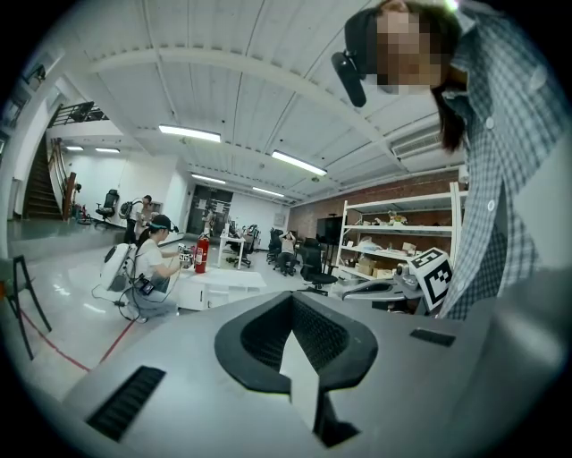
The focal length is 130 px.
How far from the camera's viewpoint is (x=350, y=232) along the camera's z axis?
3052 mm

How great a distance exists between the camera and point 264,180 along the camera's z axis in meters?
4.625

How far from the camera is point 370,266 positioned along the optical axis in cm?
198.7

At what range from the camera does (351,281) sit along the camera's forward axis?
2.269 m

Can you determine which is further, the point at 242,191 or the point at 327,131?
the point at 242,191

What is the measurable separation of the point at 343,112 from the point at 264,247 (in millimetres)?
5118

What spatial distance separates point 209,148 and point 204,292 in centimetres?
325.2

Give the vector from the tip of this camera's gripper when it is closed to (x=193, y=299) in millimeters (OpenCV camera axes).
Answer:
(-1025, 698, 1051)

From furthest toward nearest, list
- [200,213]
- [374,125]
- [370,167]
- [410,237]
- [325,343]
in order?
1. [200,213]
2. [370,167]
3. [410,237]
4. [374,125]
5. [325,343]

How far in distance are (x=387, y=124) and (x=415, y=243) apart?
1.972 metres

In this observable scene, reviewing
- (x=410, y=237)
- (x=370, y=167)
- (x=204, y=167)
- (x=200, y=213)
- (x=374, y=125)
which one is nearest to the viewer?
(x=374, y=125)

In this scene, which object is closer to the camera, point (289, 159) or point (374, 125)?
point (374, 125)

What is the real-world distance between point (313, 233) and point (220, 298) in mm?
3728

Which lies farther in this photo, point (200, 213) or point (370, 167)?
point (200, 213)

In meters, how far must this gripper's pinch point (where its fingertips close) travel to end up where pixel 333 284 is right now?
2.853

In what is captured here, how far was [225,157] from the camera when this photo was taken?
3274 mm

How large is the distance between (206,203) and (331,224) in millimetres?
4900

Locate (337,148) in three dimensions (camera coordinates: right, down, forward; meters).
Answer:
(0.940, -1.579, 2.330)

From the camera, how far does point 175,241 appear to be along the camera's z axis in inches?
159.39

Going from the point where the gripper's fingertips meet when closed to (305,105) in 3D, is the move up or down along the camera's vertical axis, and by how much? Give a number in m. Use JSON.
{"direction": "up", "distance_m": 1.805}

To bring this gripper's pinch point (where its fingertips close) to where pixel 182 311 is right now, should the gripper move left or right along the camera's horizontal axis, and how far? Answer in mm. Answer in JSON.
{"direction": "left", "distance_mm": 1188}

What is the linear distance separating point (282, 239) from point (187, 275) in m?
2.889

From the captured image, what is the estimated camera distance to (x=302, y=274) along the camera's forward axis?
237.3cm

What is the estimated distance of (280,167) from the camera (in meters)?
3.532

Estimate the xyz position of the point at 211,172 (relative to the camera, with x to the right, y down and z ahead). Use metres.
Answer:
(-2.723, -1.978, 4.137)

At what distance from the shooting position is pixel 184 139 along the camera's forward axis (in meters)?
2.007

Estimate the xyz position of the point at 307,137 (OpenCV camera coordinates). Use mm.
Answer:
(326, -1687, 2201)
